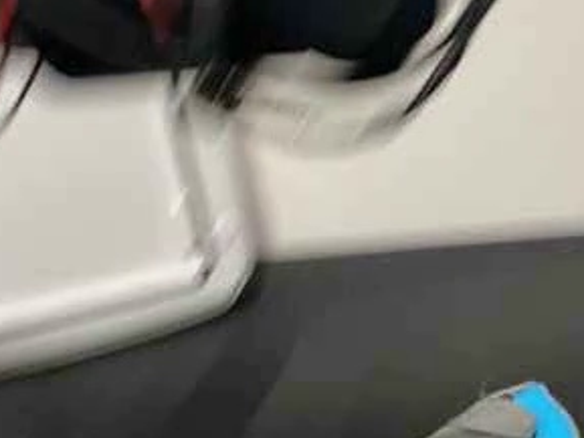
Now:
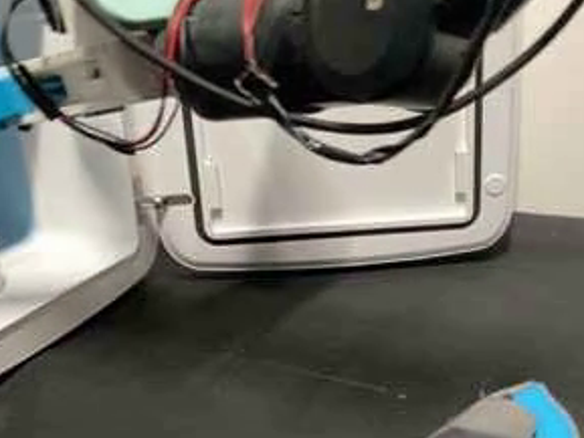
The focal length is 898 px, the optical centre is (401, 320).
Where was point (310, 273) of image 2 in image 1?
[32, 369]
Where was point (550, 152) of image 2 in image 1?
[294, 189]
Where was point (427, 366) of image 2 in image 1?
out of view
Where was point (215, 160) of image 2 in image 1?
out of view
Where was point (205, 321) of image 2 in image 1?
out of view
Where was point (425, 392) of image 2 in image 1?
out of view
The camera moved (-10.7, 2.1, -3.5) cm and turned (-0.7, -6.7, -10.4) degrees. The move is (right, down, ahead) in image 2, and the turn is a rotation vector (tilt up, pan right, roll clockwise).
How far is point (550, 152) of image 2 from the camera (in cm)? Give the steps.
Same point in image 1: (294, 189)
Lens distortion: small
With the camera's turn undone = (294, 189) rotated by (0.7, 6.7, 10.4) degrees = (425, 171)
Disparity in x = 425 − 550 = -125 px
Pixels from centre = 425 − 401 = 24 px
Depth = (focal length × move right − pixels from centre × move ahead) / disparity = (898 × (-10.7) − 24 × (-3.5)) / (-125) = (-9608.6 − (-84)) / (-125) = -9524.6 / (-125) = 76.2 cm
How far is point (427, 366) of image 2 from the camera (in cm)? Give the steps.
Same point in image 1: out of view, so can't triangulate
Estimated depth ≈ 52.0 cm
